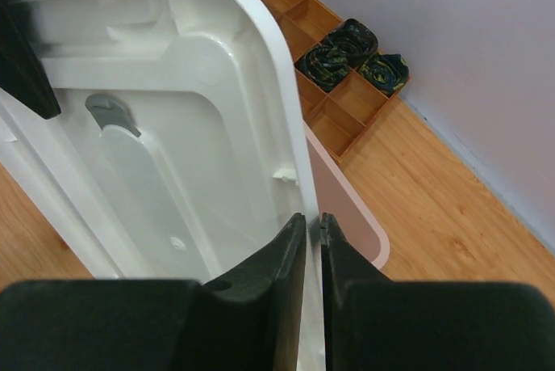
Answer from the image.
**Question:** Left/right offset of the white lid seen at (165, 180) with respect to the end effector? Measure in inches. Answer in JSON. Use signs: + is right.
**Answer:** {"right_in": -3.2}

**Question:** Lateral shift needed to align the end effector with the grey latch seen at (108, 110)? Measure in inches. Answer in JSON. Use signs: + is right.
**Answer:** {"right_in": -4.3}

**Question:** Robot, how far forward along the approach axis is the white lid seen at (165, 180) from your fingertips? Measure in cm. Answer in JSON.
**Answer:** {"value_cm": 3.5}

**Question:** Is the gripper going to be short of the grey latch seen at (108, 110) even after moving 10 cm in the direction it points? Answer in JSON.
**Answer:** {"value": false}

